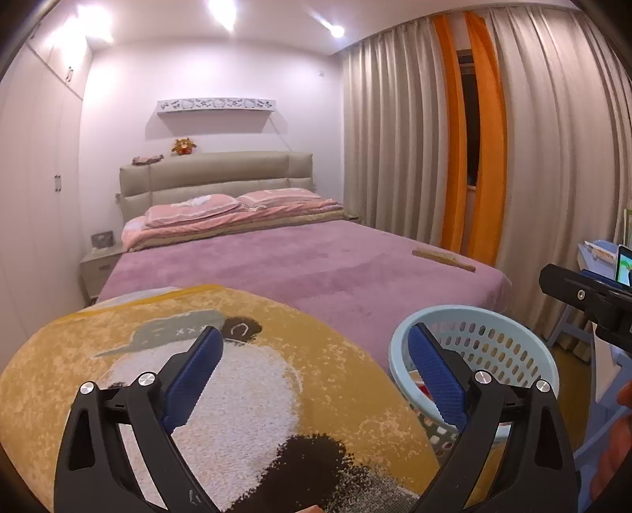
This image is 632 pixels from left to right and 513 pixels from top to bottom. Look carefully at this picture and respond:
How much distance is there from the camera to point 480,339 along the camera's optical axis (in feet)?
1.134

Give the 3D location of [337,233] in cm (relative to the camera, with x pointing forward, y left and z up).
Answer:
(153.2, -13.5, 18.2)

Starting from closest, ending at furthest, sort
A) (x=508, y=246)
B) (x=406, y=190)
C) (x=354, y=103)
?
(x=508, y=246) → (x=406, y=190) → (x=354, y=103)

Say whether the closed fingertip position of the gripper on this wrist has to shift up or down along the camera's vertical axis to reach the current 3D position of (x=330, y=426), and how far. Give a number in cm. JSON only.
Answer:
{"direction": "down", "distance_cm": 9.6}

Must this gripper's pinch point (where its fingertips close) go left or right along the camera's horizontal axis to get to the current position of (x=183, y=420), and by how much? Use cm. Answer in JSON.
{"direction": "left", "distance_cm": 4.8}

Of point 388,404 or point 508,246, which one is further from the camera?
point 508,246

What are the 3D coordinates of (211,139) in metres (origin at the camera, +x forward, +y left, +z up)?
(1.897, 0.967, 1.126)

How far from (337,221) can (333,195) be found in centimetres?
97.4

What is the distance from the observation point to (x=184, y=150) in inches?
68.11

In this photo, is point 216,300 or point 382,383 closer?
point 382,383

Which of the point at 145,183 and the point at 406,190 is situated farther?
the point at 406,190

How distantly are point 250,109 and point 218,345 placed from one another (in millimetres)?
2486

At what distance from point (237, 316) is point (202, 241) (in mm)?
1203

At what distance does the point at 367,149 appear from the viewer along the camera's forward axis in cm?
223.8

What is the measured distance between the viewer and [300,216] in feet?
5.809

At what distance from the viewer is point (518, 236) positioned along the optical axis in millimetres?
1211

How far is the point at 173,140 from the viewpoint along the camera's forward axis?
1699mm

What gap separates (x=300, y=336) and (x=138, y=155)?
2257mm

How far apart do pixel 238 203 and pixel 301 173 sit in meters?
0.988

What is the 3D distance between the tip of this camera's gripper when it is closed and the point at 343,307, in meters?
0.574

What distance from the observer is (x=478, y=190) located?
4.668ft

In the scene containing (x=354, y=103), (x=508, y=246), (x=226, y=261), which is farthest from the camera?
(x=354, y=103)

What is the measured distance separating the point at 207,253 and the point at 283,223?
660mm

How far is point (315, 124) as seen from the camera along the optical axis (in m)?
2.400

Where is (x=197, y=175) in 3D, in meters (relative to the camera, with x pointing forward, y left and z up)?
(1.778, 1.001, 0.721)

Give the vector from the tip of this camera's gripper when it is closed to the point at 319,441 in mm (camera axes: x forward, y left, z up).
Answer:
(17, -3, -102)

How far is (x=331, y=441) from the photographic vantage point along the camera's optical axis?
147 mm
